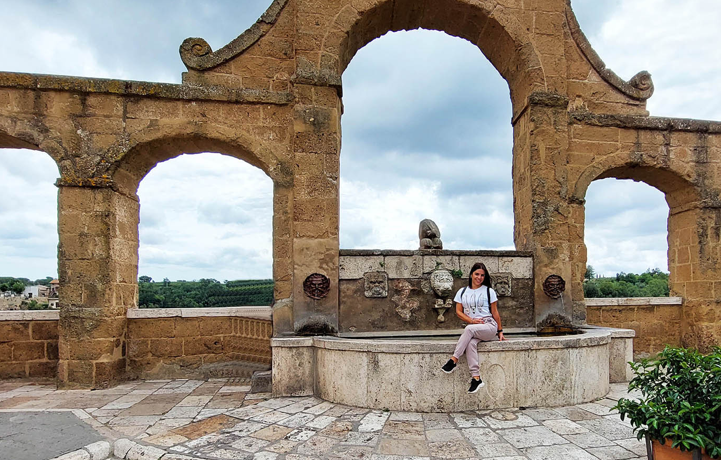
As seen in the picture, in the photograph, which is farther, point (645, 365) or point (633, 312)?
point (633, 312)

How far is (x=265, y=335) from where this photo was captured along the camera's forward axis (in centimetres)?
603

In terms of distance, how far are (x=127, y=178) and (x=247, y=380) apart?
11.2 feet

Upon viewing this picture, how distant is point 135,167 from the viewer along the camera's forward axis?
6186 millimetres

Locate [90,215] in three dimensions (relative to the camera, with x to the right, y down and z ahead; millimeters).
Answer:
(-3617, -200, 5708)

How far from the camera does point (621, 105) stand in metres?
6.60

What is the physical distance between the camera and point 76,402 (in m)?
4.83

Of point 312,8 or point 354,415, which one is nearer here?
point 354,415

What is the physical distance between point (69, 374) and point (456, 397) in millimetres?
4986

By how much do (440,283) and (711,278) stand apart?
5.06 metres

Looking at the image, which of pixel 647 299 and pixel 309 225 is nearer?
pixel 309 225

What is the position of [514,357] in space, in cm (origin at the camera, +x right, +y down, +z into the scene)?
(163, 134, 416)

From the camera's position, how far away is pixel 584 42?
21.6 feet

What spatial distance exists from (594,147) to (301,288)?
5.16 m

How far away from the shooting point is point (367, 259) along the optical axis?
575cm

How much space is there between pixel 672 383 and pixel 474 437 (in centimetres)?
158

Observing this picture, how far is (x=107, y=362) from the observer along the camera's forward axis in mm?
5657

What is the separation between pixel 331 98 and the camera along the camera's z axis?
5.86 metres

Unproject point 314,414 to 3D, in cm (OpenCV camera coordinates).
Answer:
(-45, 189, 419)

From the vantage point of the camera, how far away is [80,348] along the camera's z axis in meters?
5.60

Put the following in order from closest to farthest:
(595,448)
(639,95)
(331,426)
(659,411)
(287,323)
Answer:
1. (659,411)
2. (595,448)
3. (331,426)
4. (287,323)
5. (639,95)

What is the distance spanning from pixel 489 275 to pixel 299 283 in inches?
107

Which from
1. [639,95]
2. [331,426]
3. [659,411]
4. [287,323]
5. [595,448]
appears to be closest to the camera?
[659,411]
